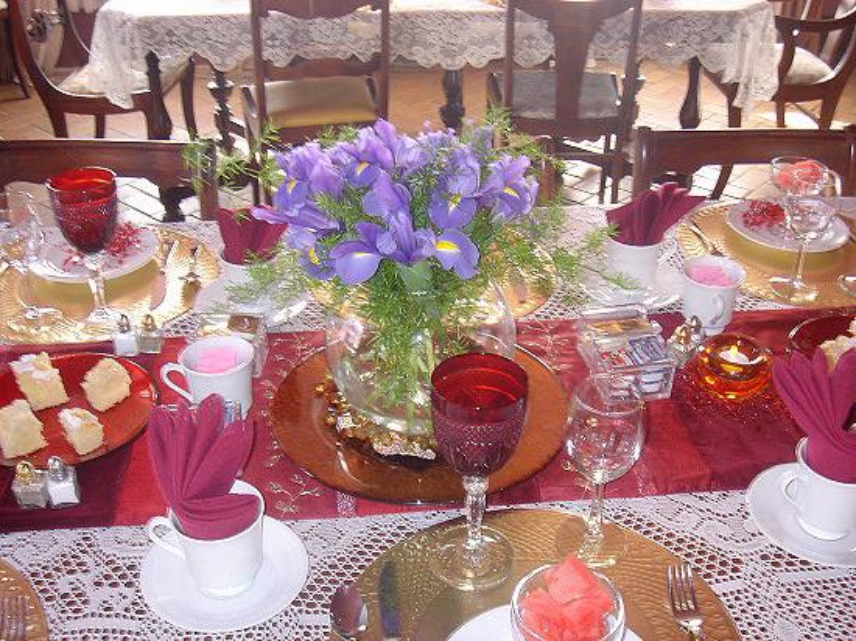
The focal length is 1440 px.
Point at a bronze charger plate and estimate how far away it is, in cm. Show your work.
Position in the image: (399, 476)
Edges: (280, 442), (564, 439)
Size in the image = sqrt((564 - 280)^2 + (442 - 439)^2) = 284 px
True size: about 30.1 cm
Distance from the camera = focal length * true size / size in the image = 1440 * 30.1 / 284 = 152.6 cm
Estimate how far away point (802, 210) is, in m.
1.89
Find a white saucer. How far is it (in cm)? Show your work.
Position in the image: (234, 609)
Edges: (147, 602), (308, 570)
Size in the image = sqrt((308 - 147)^2 + (602 - 570)^2) = 164 px
True size: about 15.6 cm
Distance from the camera = focal length * true size / size in the image = 1440 * 15.6 / 164 = 137.0 cm
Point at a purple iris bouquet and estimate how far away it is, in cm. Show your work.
Position in the image: (406, 235)
Edges: (279, 154), (512, 325)
Size in the image = sqrt((512 - 279)^2 + (325 - 154)^2) = 289 px
True size: about 28.2 cm
Distance from the camera = focal length * true size / size in the image = 1440 * 28.2 / 289 = 140.5 cm
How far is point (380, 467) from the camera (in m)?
1.51
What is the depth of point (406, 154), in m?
1.40
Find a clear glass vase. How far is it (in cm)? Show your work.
Position in the image: (413, 372)
Edges: (347, 403), (508, 305)
Size in the image = sqrt((508 - 347)^2 + (403 - 305)^2) = 188 px
True size: about 20.1 cm
Distance from the camera = focal length * true size / size in the image = 1440 * 20.1 / 188 = 154.0 cm
